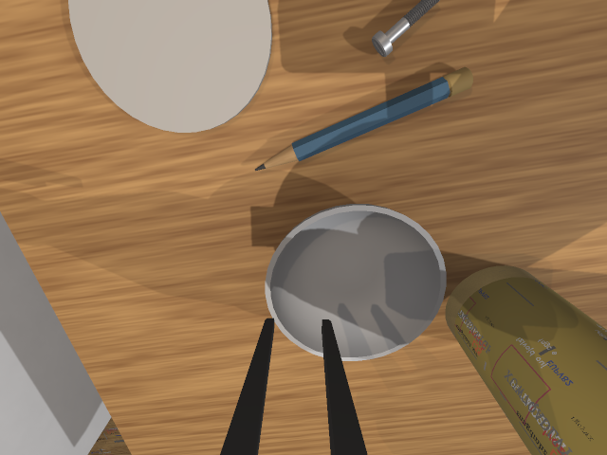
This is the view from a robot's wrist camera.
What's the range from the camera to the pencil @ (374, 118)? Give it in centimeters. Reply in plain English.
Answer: Close to 16.1 centimetres.
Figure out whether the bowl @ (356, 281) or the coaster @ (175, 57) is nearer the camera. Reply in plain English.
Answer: The coaster is nearer the lens.
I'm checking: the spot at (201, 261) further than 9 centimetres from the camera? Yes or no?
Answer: yes
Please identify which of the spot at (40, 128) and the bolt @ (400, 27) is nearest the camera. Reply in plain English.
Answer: Pretty sure it's the bolt @ (400, 27).
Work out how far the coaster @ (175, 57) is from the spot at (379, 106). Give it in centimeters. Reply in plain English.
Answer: That's roughly 10.8 centimetres.
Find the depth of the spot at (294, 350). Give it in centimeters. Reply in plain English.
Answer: Roughly 22.9 centimetres.
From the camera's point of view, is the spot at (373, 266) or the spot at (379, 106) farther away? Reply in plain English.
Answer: The spot at (373, 266), I'd say.
